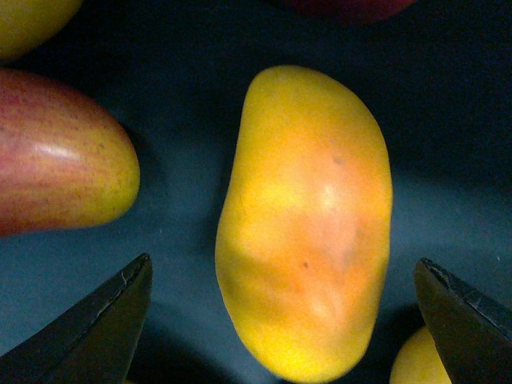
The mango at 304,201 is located 2.2 cm from the end effector's fingertips.
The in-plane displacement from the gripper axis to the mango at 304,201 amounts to 0.7 cm to the right and 2.0 cm up.
